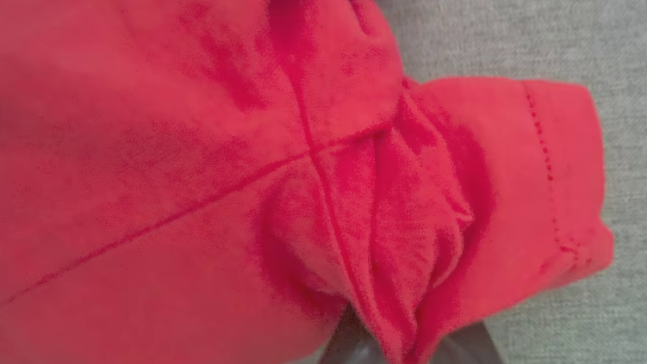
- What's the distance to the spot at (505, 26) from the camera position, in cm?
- Approximately 11.0 cm.
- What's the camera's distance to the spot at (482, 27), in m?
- Looks like 0.112 m.
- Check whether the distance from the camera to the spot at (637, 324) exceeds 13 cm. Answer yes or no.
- no
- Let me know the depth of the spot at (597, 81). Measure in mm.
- That's 99 mm.
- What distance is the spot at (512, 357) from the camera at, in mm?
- Close to 94 mm.
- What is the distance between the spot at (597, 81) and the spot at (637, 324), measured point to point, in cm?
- About 6.0 cm apart.
